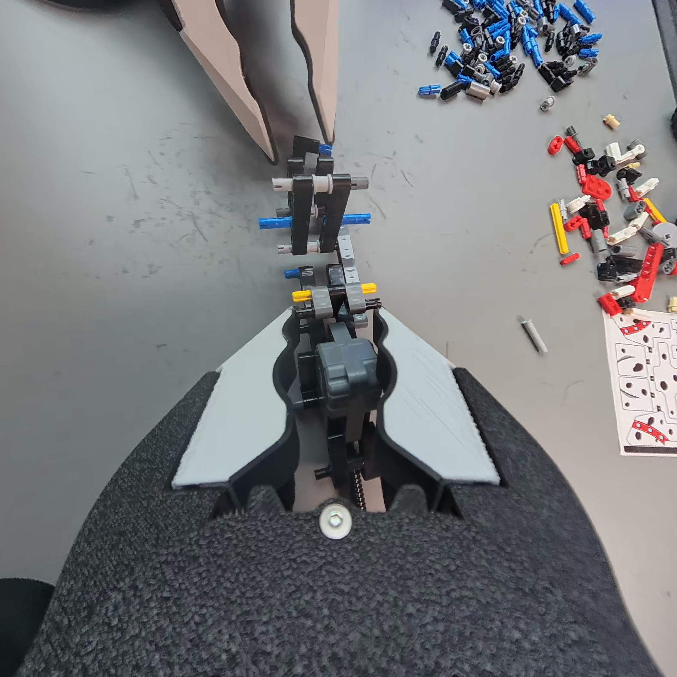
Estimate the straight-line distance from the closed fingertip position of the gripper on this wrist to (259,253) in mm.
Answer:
63

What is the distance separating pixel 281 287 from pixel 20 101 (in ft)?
0.583

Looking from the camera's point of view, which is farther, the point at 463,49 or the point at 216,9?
the point at 463,49

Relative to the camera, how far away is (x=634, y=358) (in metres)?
0.210

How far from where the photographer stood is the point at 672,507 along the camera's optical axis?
0.195 m

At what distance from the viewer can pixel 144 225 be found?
6.36 inches

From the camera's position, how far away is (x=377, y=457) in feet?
0.255

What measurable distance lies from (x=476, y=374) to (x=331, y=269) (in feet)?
0.381

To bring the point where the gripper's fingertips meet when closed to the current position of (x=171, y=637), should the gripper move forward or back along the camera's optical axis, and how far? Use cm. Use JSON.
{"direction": "back", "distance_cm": 11.3}

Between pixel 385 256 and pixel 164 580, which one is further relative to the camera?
pixel 385 256

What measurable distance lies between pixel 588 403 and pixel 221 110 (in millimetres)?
313

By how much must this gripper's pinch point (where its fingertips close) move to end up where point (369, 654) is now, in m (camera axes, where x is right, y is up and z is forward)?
(0.004, -0.057, -0.115)

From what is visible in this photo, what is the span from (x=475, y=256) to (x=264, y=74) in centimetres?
19.0

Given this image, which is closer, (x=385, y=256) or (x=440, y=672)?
(x=440, y=672)

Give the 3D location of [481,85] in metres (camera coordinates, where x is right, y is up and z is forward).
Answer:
(0.108, 0.192, 0.215)

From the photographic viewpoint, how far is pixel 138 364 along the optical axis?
15.0 cm

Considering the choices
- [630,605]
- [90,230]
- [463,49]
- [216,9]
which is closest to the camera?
[216,9]

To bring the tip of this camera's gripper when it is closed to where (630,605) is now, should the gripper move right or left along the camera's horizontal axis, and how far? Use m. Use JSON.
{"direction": "right", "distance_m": 0.182}

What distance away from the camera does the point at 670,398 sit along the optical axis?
0.209 metres

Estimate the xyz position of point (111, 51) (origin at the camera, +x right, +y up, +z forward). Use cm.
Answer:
(-13.9, 17.6, 17.5)

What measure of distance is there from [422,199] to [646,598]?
0.972ft

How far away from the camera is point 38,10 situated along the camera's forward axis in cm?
17.0

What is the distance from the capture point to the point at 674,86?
0.892 feet

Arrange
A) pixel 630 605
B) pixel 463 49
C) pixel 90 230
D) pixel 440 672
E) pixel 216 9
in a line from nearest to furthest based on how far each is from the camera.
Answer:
pixel 440 672
pixel 216 9
pixel 90 230
pixel 630 605
pixel 463 49

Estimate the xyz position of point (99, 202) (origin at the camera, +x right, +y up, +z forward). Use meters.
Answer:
(-0.134, 0.076, 0.159)

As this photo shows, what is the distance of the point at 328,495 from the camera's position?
0.512 ft

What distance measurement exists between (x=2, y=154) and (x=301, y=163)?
16.3 cm
